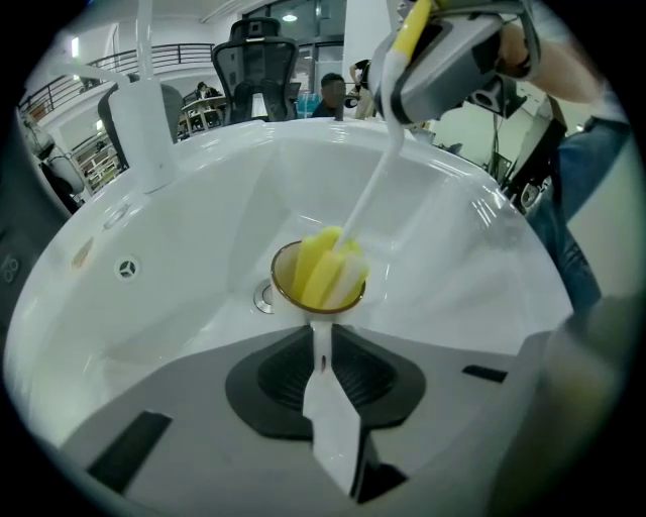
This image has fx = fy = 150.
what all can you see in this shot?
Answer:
A white basin, a cup, a yellow and white brush, a gripper, office chairs, a railing and some people.
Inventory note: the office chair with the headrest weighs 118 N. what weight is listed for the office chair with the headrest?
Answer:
118 N
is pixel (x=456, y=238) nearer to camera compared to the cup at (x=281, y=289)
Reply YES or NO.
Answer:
NO.
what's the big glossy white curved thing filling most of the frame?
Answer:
It's a white sink basin.
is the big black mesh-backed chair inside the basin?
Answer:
No, it's behind it.
